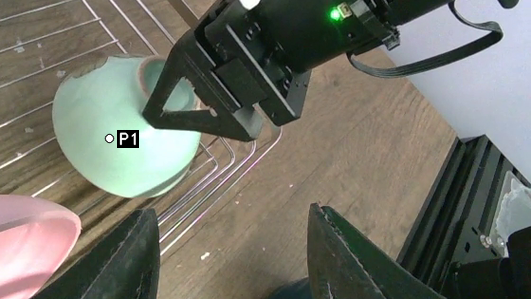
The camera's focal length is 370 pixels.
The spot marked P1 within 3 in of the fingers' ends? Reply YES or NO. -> NO
